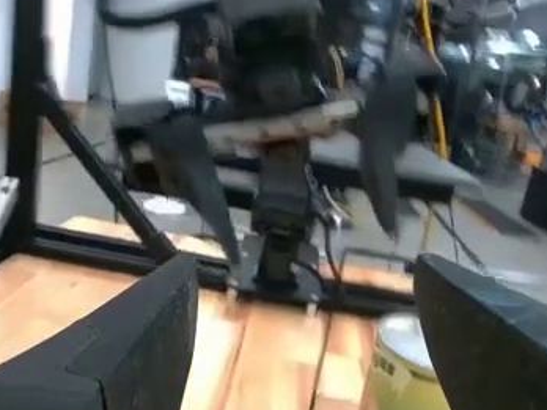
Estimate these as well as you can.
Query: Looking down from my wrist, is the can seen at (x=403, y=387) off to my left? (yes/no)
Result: No.
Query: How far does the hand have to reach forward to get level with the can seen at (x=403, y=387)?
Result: 16.5 cm.
